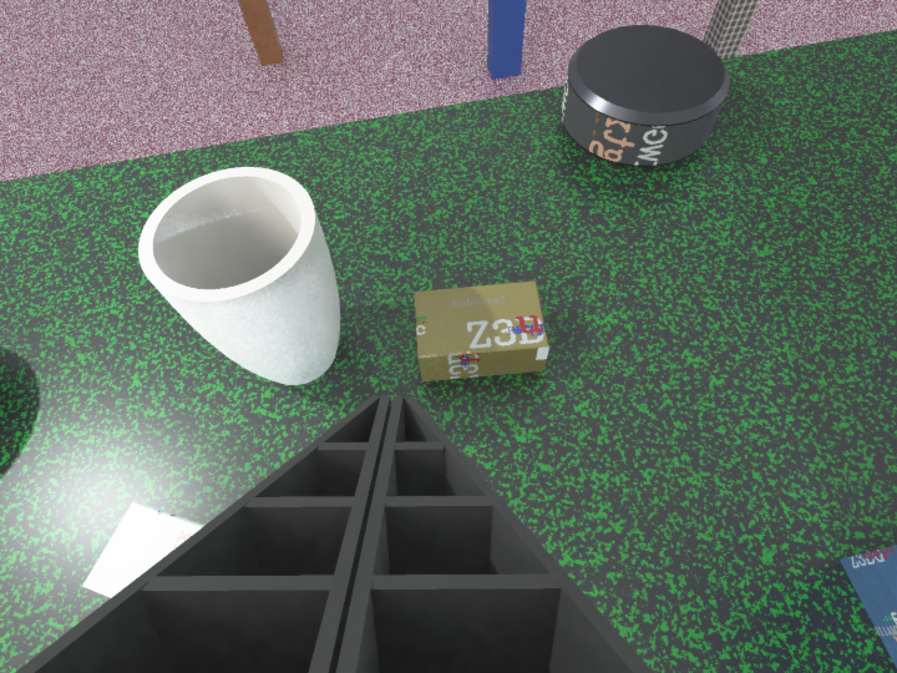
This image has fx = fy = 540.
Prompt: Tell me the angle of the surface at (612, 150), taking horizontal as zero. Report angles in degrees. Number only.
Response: 90

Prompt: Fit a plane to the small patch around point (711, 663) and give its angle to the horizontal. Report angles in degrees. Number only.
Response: 0

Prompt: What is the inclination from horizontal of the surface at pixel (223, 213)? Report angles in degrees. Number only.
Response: 89

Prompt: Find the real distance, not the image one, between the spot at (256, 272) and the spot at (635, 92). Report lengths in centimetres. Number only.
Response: 21.0

